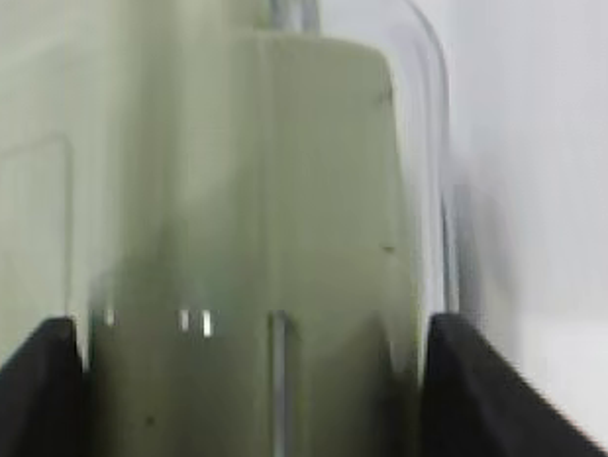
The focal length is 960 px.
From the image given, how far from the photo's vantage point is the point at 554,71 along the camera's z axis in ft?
0.767

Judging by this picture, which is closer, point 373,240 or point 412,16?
point 373,240

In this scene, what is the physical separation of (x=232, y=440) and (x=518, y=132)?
0.550 ft

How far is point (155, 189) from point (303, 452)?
3.0cm

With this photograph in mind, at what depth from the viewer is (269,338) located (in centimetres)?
9.4

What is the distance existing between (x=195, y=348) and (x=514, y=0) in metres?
0.177

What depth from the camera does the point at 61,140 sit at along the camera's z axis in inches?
4.74

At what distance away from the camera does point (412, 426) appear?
11.4 cm

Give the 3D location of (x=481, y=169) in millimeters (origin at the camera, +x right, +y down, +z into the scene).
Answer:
(46, -16, 254)

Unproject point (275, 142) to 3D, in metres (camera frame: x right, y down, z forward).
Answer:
(-0.003, -0.009, 0.095)

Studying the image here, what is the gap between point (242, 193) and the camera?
9.5cm

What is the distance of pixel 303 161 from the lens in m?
0.097

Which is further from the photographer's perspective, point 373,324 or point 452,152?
point 452,152

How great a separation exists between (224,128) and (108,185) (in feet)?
0.054

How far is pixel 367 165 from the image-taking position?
10.1cm

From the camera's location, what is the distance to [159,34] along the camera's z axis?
0.102 metres

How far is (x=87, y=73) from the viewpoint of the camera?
0.367ft

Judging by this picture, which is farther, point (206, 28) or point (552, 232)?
point (552, 232)

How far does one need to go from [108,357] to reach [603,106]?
15.5cm

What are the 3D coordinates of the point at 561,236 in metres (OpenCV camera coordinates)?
(0.061, 0.002, 0.232)

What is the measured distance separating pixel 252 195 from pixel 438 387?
0.097 feet
